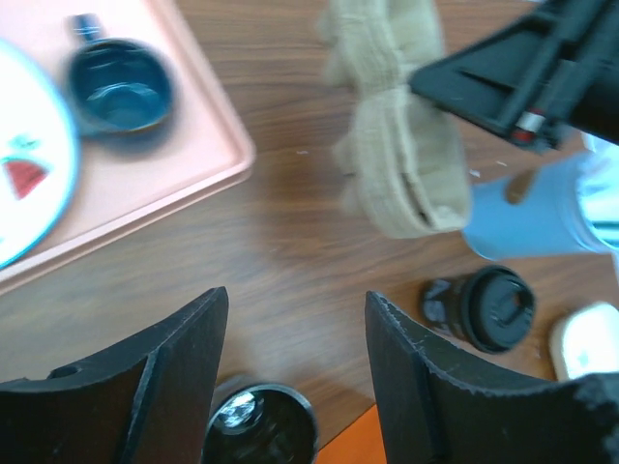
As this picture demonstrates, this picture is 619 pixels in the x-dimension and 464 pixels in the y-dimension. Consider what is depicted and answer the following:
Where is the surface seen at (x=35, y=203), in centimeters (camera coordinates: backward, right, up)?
(-29.6, -22.3, 2.5)

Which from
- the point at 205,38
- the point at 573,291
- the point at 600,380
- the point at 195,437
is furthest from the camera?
the point at 573,291

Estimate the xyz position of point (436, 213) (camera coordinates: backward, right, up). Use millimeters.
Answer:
(-261, 84, 15)

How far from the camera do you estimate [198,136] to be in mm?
365

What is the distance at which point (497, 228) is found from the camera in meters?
0.453

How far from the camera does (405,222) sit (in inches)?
9.72

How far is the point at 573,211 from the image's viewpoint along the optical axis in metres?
0.364

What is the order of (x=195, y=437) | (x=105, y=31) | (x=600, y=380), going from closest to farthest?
1. (x=600, y=380)
2. (x=195, y=437)
3. (x=105, y=31)

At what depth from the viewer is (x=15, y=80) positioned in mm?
301

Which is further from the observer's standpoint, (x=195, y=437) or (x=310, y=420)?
(x=310, y=420)

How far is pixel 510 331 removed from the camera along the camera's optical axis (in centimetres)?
36.7

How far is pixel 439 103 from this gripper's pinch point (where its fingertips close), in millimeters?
178

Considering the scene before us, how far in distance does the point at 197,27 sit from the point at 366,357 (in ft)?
1.313

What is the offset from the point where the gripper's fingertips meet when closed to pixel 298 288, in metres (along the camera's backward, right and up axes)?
(-0.253, -0.010, -0.032)

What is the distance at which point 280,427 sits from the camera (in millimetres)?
330

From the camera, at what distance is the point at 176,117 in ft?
1.180

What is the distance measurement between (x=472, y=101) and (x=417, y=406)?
0.706ft

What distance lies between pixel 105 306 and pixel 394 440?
1.026 ft

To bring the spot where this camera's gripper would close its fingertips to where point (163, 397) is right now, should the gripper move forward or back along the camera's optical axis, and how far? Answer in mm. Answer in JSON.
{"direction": "back", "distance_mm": 64}

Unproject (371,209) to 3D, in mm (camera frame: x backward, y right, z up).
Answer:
(-256, 38, 18)

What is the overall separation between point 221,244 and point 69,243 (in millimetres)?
129

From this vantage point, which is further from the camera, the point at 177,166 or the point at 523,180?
the point at 523,180

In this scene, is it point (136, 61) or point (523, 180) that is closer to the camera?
point (136, 61)

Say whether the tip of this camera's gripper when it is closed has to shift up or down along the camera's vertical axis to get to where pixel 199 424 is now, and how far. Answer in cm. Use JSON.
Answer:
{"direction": "down", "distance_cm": 3.2}

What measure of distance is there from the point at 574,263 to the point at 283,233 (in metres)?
0.471

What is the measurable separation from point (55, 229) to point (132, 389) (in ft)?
0.992

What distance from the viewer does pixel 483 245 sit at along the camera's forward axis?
1.588ft
